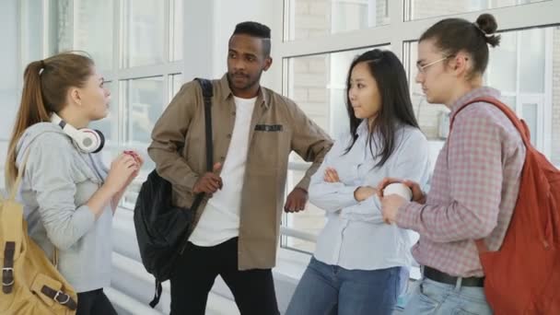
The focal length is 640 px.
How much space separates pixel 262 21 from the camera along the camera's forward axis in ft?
9.86

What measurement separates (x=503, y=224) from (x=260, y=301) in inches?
43.0

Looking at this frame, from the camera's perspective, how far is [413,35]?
7.61ft

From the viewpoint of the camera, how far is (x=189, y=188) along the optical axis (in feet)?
6.85

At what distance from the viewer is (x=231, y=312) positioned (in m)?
2.82

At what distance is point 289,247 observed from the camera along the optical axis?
308cm

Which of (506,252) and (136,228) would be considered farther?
(136,228)

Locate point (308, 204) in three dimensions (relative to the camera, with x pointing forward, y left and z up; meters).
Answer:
(2.98, -0.13, -0.22)

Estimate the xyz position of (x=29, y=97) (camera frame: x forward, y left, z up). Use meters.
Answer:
(1.98, 0.77, 0.19)

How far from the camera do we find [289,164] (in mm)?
2908

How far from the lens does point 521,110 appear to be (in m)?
2.05

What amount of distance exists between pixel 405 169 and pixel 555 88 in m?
0.59

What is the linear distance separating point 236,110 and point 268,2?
101 cm

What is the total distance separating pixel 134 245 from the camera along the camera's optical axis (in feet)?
12.8

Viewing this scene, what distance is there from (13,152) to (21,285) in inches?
16.2

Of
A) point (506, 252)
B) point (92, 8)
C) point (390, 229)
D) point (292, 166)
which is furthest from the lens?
point (92, 8)

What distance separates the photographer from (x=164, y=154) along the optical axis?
2.14 metres

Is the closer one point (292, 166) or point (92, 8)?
point (292, 166)

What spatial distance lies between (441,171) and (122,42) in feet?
11.8

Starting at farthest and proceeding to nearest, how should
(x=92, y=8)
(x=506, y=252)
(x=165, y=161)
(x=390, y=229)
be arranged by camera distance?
(x=92, y=8)
(x=165, y=161)
(x=390, y=229)
(x=506, y=252)

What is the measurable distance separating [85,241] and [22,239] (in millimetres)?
198

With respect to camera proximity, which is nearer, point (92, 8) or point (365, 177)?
point (365, 177)

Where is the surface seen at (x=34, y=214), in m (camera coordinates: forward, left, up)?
(1.92, 0.73, -0.17)
